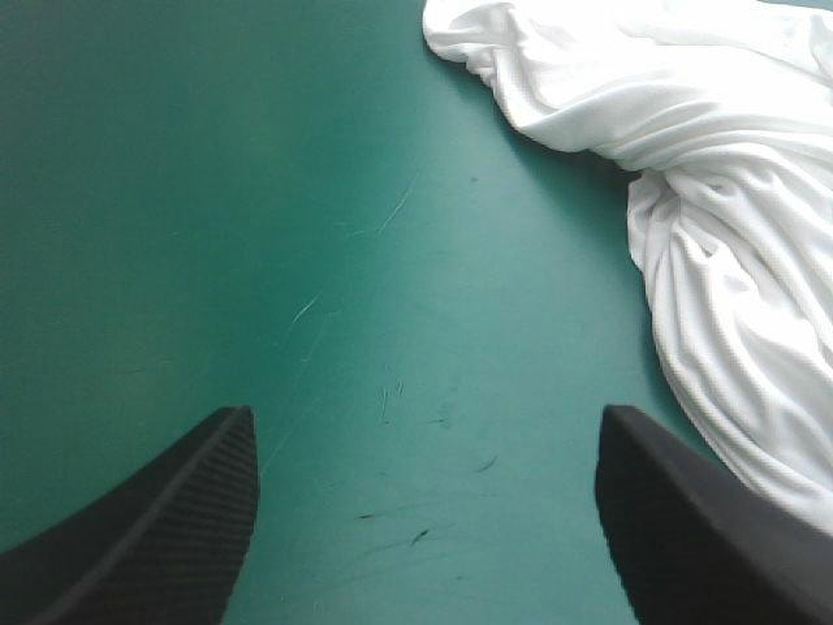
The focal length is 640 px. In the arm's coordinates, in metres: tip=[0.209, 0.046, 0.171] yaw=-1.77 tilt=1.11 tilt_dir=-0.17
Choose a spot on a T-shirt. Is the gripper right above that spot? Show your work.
T-shirt: at (729, 171)
Spot straight below the gripper: (432, 607)
Error right in the image ≈ 0.123 m
Error up in the image ≈ 0.155 m
Image right, in the arm's axes = (cos(yaw), sin(yaw)) = (cos(-1.77), sin(-1.77)) = (-0.198, -0.980)
Image up, in the arm's axes = (-sin(yaw), cos(yaw)) = (0.980, -0.198)
Move = error right · image right + error up · image up = 0.123 · (-0.198, -0.980) + 0.155 · (0.980, -0.198) = (0.128, -0.151) m
New position = tip + move = (0.209, 0.046) + (0.128, -0.151) = (0.337, -0.105) m
Distance to move = √(0.128² + (-0.151)²) = 0.198 m
Lined up (within 0.02 m)? 0.198 ≥ 0.02, so no
